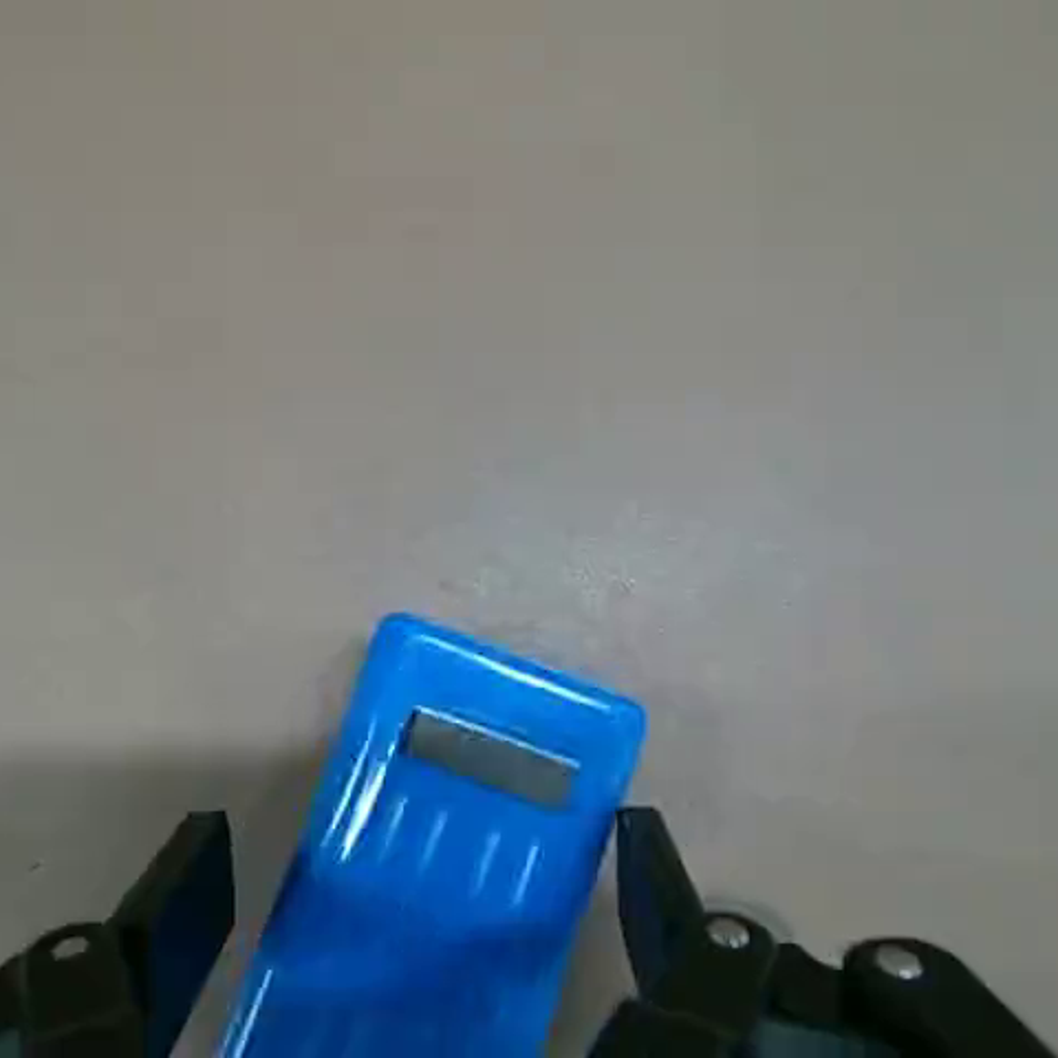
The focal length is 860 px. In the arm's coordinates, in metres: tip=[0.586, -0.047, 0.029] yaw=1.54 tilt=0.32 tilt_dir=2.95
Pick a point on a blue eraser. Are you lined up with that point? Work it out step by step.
Blue eraser: pixel (441, 849)
Where the gripper would land: (430, 831)
Gap right in the picture ≈ 0.002 m
Gap up in the picture ≈ -0.001 m
Picture right, in the arm's axes = (cos(yaw), sin(yaw)) = (cos(1.54), sin(1.54)) = (0.031, 1.000)
Picture up, in the arm's axes = (-sin(yaw), cos(yaw)) = (-1.000, 0.031)
Move = gap right × picture right + gap up × picture up = 0.002 × (0.031, 1.000) + (-0.001) × (-1.000, 0.031) = (0.001, 0.002) m
Goal = tip + move = (0.586, -0.047) + (0.001, 0.002) = (0.587, -0.045) m
Length of the move = √(0.001² + 0.002²) = 0.002 m
Lined up (within 0.02 m)? 0.002 < 0.02, so yes
